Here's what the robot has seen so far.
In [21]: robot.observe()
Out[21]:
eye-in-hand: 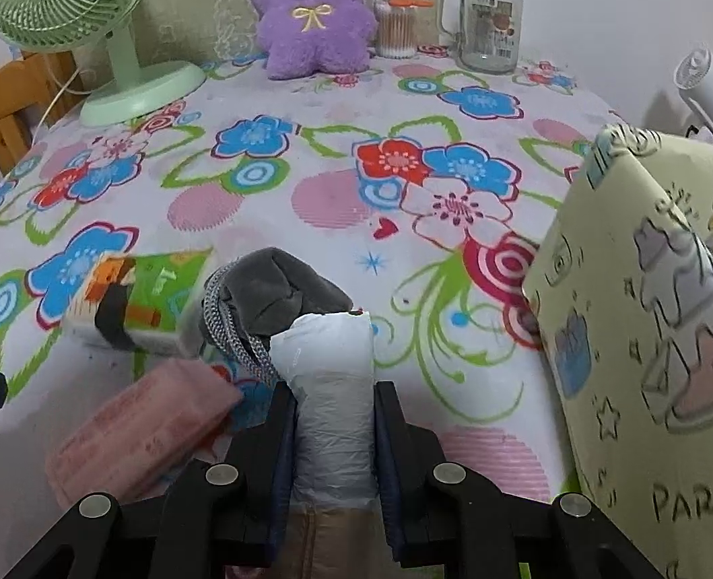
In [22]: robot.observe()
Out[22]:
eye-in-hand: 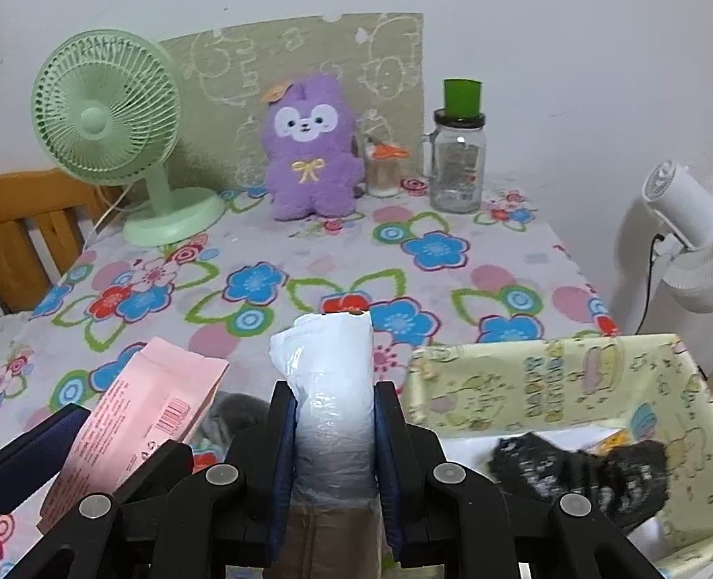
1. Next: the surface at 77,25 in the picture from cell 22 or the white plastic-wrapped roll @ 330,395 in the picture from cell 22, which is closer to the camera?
white plastic-wrapped roll @ 330,395 in the picture from cell 22
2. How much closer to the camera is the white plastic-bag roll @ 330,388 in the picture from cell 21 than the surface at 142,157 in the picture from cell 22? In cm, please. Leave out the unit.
34.5
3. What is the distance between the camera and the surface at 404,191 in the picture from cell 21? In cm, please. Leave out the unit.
25.5
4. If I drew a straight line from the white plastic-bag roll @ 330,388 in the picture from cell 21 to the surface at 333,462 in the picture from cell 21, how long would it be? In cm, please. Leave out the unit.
2.0
